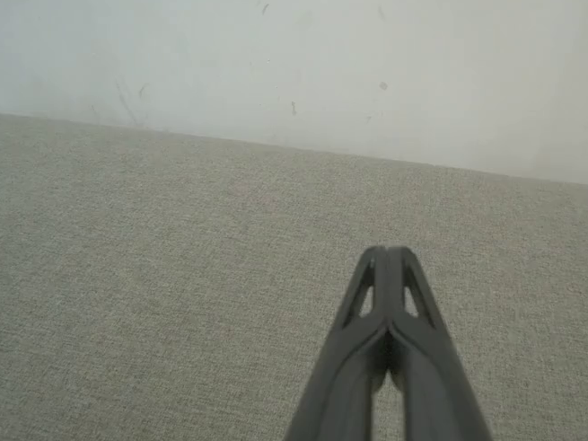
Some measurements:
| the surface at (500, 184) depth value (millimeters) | 425 |
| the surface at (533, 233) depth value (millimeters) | 350 |
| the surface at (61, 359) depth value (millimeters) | 284 |
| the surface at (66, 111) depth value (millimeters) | 764 |
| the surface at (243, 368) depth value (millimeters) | 266 |
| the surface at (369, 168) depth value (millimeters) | 455 |
